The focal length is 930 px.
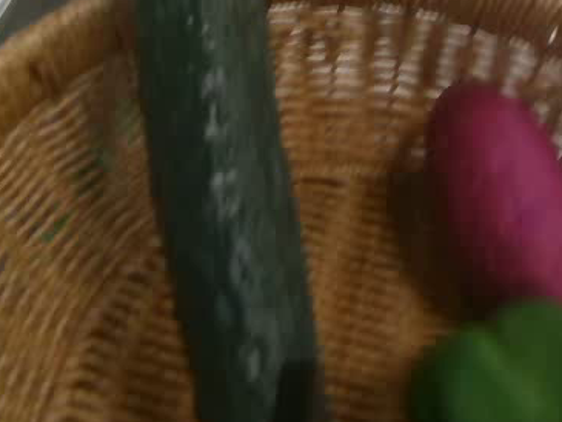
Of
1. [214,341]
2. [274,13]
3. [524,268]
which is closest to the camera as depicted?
[214,341]

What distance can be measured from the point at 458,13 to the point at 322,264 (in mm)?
96

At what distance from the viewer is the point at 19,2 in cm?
53.5

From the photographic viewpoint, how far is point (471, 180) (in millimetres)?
289

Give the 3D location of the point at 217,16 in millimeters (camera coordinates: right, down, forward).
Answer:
(-17, -52, 251)

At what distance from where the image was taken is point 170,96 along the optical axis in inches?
9.80

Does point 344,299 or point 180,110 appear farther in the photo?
point 344,299

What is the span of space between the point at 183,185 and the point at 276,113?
39 millimetres

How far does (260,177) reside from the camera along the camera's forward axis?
25.0 centimetres

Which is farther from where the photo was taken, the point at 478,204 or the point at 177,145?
the point at 478,204

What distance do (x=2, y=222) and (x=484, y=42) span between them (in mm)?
165

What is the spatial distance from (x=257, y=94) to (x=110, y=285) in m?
0.092

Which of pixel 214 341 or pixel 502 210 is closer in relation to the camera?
pixel 214 341

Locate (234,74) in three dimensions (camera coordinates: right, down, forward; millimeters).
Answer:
(-12, -36, 251)

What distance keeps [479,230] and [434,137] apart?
0.037m

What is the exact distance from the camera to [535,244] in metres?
0.280

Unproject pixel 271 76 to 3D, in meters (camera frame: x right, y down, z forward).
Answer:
(-0.003, -0.039, 0.271)

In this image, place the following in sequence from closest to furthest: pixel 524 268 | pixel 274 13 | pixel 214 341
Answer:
pixel 214 341
pixel 524 268
pixel 274 13

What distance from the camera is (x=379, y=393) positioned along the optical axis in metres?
0.295

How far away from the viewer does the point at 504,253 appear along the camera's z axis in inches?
11.14

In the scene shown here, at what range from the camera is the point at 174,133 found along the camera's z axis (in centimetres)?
24.8

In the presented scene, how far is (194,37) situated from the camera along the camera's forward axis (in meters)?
0.248

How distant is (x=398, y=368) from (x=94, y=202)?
0.373 feet
